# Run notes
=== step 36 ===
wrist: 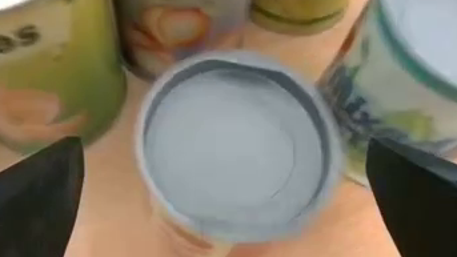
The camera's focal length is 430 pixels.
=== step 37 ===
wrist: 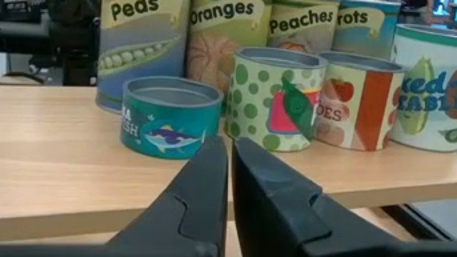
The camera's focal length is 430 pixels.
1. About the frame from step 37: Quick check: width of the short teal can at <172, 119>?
5.9 cm
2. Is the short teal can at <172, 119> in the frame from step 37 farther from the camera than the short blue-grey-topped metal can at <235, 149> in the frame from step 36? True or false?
true
